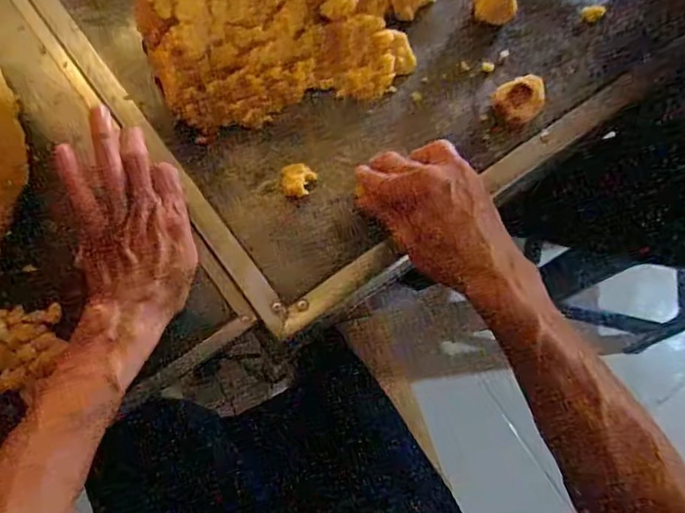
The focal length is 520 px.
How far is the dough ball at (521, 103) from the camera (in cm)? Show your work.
Edge pixels: (490, 100), (545, 100)
Actual size ≈ 5.0 cm
Apparent size = 545 - 490 = 55 px
Depth = focal length · actual size / apparent size = 520 · 5.0 / 55 = 47.3 cm
